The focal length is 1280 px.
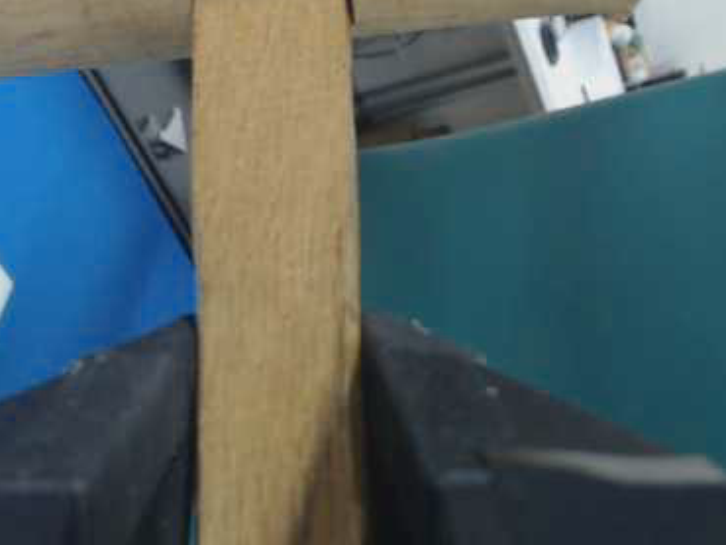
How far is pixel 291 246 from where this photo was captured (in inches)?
5.66

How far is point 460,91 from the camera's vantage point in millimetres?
2145

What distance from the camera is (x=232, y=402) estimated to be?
139 millimetres

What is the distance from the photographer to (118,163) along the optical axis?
66.8cm

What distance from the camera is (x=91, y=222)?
2.039 ft

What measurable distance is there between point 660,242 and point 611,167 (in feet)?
0.208

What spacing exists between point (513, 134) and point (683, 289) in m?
0.158

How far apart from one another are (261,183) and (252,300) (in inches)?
0.56

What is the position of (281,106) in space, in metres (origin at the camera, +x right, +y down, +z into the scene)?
(-0.010, -0.019, 0.149)

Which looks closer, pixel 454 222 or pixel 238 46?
pixel 238 46

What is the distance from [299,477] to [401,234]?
557 mm

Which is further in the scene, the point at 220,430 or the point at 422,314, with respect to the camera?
the point at 422,314

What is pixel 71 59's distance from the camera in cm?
16.0

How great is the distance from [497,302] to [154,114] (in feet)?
0.760

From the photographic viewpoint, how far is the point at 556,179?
2.221ft

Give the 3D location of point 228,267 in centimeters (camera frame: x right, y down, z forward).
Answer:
(-1.5, -0.1, 14.4)

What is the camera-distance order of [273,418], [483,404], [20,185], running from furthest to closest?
[20,185]
[273,418]
[483,404]

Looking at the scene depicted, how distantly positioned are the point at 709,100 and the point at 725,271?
0.400ft

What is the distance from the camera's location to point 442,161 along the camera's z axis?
2.360 feet

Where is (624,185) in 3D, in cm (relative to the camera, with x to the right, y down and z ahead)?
(13.3, -4.4, 65.8)

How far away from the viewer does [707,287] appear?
595 mm

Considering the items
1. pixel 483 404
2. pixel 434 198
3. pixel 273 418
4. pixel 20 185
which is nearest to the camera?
pixel 483 404

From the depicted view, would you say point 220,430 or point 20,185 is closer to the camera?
point 220,430
